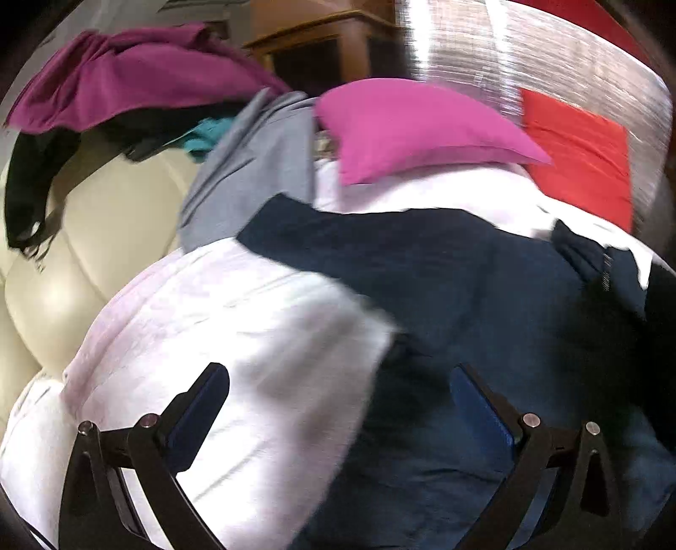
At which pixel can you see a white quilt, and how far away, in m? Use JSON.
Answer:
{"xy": [237, 322], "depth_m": 0.254}

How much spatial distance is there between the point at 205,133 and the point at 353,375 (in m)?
0.48

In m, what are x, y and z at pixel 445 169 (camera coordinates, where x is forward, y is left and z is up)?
(0.365, -0.176, 0.197)

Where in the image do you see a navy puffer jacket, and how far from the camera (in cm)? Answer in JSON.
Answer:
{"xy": [465, 288], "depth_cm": 18.1}

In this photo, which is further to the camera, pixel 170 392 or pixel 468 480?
pixel 170 392

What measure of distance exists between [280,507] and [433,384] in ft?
0.47

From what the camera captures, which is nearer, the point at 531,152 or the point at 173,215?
the point at 531,152

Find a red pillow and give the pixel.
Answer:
[579,165]

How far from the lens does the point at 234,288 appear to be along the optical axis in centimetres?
29.7

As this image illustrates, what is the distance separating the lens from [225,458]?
15.6cm

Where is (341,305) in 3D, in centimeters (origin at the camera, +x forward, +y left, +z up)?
(25.1, -0.3, -1.5)

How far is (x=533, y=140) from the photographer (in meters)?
0.45

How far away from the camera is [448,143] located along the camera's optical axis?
283mm

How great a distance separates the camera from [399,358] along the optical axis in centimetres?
20.1

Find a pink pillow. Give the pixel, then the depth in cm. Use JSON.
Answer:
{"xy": [414, 131], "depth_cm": 27.9}

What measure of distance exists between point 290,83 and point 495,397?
2.959 feet

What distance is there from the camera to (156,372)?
8.53 inches

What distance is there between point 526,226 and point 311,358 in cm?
37.6

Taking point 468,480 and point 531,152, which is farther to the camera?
point 531,152

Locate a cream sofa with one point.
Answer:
(64, 262)

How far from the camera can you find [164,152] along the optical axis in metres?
0.36

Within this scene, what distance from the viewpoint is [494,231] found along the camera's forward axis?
0.732 feet
